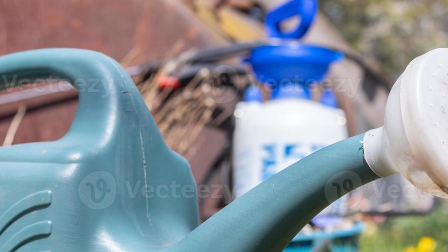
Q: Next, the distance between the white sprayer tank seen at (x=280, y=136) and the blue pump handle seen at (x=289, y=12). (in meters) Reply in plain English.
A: Estimated: 0.24 metres.
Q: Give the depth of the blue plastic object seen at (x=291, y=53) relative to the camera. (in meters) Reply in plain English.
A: Maybe 1.30 metres.
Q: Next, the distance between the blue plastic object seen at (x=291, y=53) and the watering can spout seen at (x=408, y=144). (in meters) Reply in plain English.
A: That's roughly 0.62 metres.
